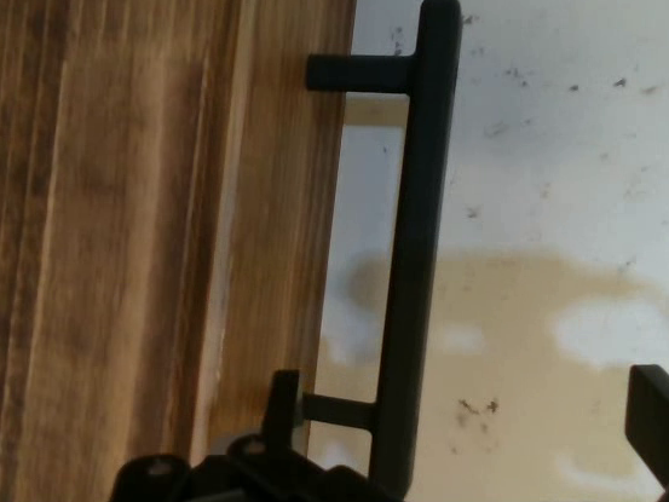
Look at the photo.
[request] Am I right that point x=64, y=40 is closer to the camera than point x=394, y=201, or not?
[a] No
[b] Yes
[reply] [b] Yes
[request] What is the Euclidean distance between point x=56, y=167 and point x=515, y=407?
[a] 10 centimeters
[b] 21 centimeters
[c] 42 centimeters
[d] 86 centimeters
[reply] [b] 21 centimeters
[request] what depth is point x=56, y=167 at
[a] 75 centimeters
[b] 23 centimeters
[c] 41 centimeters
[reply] [b] 23 centimeters
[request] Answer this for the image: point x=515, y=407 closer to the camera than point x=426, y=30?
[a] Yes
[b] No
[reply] [b] No
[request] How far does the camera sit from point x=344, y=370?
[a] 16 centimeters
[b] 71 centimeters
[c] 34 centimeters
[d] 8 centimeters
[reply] [c] 34 centimeters
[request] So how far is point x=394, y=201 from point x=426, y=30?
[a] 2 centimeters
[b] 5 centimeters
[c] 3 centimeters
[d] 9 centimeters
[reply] [d] 9 centimeters
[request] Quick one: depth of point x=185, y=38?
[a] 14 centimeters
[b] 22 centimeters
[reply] [b] 22 centimeters
